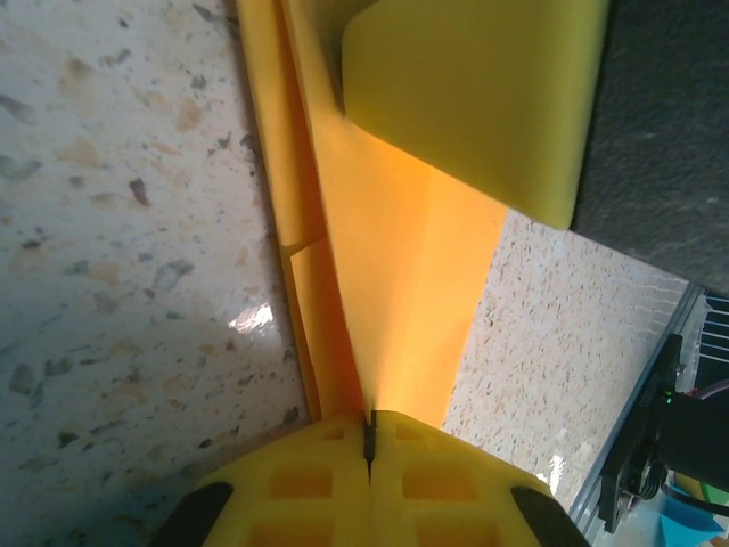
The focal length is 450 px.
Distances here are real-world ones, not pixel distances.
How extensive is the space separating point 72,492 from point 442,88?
0.234ft

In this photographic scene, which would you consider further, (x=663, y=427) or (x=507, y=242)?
(x=663, y=427)

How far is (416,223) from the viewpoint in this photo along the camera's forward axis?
99 mm

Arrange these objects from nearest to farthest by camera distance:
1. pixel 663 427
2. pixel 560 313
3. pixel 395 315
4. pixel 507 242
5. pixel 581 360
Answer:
pixel 395 315 → pixel 507 242 → pixel 560 313 → pixel 581 360 → pixel 663 427

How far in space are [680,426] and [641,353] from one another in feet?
0.22

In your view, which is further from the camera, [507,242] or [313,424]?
[507,242]

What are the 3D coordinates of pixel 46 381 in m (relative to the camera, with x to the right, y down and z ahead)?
(-0.039, 0.013, 0.053)

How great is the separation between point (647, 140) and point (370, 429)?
0.06 m

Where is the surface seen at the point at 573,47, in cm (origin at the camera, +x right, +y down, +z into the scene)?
(2.1, -2.2, 4.4)

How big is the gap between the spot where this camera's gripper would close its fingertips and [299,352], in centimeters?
2.6

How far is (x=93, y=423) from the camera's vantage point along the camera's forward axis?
0.06 metres

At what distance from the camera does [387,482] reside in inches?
2.46

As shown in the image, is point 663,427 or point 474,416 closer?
point 474,416

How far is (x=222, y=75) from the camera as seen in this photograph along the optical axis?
0.205ft

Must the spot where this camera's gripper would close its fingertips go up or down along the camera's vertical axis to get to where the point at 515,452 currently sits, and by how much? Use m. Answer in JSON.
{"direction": "down", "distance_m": 0.037}

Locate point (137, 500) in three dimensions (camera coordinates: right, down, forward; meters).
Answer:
(-0.033, 0.033, 0.064)

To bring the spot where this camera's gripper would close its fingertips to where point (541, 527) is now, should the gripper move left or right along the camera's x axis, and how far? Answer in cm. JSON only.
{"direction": "right", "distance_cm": 2.0}

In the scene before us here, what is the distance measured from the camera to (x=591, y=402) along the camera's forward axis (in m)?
0.25

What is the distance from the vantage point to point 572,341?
0.20 m

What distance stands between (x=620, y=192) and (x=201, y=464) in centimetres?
7.1

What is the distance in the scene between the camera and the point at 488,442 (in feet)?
0.50

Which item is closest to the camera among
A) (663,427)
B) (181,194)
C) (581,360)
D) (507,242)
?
(181,194)

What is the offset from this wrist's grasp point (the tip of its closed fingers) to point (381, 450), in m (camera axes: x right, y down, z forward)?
(0.001, -0.006, -0.022)

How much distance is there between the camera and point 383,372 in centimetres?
9.8

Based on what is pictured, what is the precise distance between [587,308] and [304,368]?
0.17 meters

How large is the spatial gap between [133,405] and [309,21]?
2.44 inches

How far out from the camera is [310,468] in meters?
0.07
